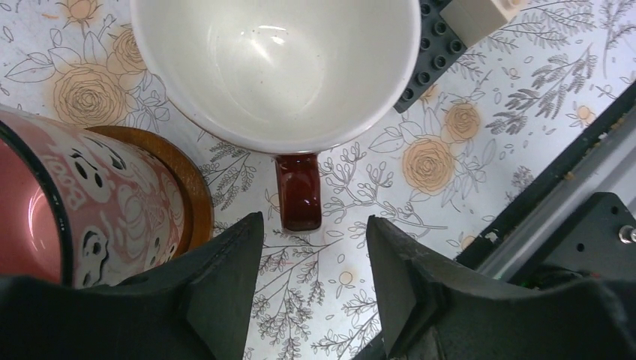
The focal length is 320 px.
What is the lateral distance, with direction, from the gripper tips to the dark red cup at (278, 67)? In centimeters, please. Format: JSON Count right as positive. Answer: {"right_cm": -2.3}
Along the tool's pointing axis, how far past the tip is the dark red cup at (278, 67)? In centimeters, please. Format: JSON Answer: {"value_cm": 9.7}
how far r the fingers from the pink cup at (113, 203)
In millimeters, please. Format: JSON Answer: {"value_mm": 80}
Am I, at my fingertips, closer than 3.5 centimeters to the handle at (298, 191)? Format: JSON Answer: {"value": true}
